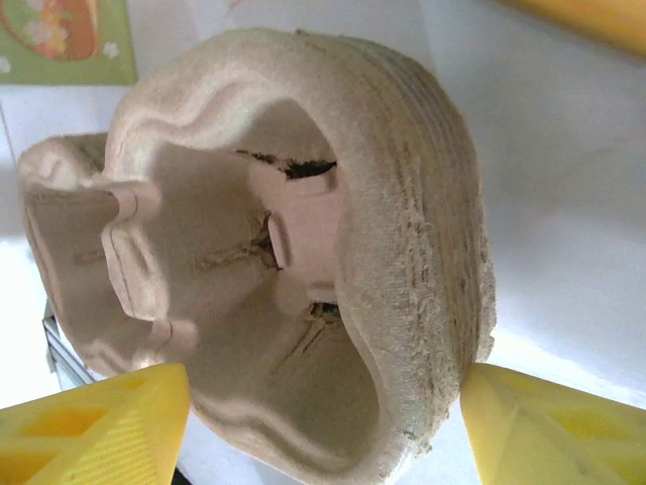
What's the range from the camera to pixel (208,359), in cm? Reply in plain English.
In camera coordinates, pixel (208,359) has a depth of 12.6 centimeters.
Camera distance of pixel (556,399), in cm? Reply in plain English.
The distance from the camera to pixel (556,399) is 7.3 centimeters.
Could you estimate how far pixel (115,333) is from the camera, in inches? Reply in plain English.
The estimated depth of pixel (115,333) from the camera is 6.7 inches.
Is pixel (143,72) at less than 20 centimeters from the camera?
No
